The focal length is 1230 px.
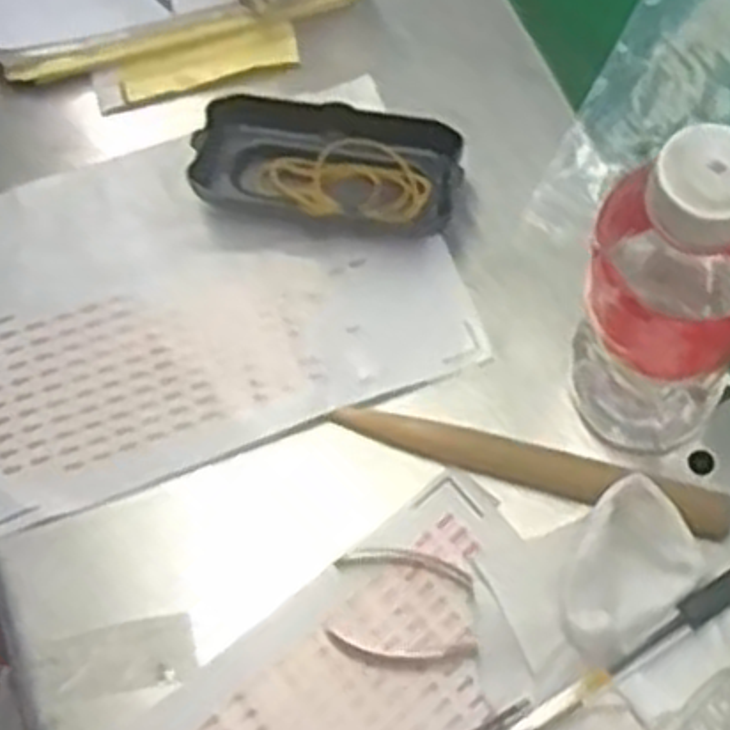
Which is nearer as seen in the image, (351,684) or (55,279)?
(351,684)

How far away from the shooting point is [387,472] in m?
0.486

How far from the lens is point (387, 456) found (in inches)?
19.24

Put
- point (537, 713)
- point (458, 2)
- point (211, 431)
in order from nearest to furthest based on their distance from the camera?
point (537, 713) → point (211, 431) → point (458, 2)

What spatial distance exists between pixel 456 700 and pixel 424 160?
0.218 metres

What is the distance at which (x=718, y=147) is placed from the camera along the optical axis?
0.337m

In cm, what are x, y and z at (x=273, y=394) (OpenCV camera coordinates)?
(-3.6, 1.1, 49.4)

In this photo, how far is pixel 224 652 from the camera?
1.534 feet

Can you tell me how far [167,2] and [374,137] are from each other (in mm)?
121

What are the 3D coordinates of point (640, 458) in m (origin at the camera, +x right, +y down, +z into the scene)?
(0.107, 0.036, 0.484)

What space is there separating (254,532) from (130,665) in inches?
2.51

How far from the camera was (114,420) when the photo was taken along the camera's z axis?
0.504m

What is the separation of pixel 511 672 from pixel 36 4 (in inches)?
13.98

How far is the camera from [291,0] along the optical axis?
0.553 meters

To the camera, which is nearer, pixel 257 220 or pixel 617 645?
pixel 617 645

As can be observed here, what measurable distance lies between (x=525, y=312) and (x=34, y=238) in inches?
8.25

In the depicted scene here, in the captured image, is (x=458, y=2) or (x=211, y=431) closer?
(x=211, y=431)

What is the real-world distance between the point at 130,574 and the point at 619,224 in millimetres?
226

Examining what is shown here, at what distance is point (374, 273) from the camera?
0.514m

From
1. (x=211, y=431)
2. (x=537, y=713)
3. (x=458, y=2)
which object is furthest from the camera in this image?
(x=458, y=2)

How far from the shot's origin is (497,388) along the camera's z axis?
495 millimetres

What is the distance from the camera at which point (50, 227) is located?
0.529 metres

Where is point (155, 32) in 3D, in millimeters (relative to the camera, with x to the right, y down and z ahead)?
(-96, -152, 554)
